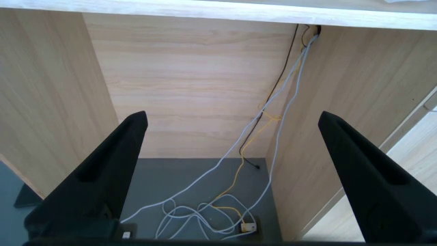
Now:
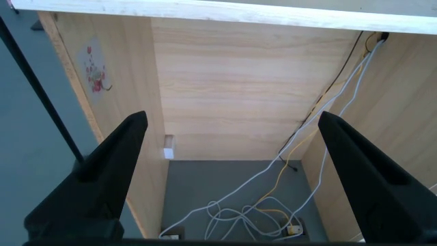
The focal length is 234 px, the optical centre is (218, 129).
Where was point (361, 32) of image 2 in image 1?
[297, 26]
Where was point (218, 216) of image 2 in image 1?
[172, 213]
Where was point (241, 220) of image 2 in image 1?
[195, 217]
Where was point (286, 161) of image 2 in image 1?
[246, 159]
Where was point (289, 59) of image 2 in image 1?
[230, 54]
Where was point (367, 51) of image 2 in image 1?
[303, 46]
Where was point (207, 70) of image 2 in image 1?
[149, 66]
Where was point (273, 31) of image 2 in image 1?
[207, 26]
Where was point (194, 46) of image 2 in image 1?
[132, 43]
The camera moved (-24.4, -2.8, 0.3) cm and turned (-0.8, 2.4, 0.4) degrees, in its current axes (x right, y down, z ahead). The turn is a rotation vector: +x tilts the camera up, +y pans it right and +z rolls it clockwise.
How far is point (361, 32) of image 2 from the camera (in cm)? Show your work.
In image 1: (297, 26)
Lens distortion: small
With the camera's turn undone = (297, 26) rotated by (0.8, -2.4, -0.4) degrees = (286, 23)
Disparity in x = 286 - 361 = -75 px
Pixels from centre = 286 - 218 = 68 px
Depth = (focal length * move right - pixels from centre * move ahead) / disparity = (234 * (-24.4) - 68 * 0.3) / (-75) = (-5709.6 - 20.4) / (-75) = -5730 / (-75) = 76.4 cm
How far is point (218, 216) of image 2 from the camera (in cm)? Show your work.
In image 1: (172, 213)
Lens distortion: small
With the camera's turn undone = (172, 213) rotated by (0.8, -2.4, -0.4) degrees = (163, 210)
Disparity in x = 163 - 218 = -55 px
Pixels from centre = 163 - 218 = -55 px
Depth = (focal length * move right - pixels from centre * move ahead) / disparity = (234 * (-24.4) - (-55) * 0.3) / (-55) = (-5709.6 - (-16.5)) / (-55) = -5693.1 / (-55) = 103.5 cm
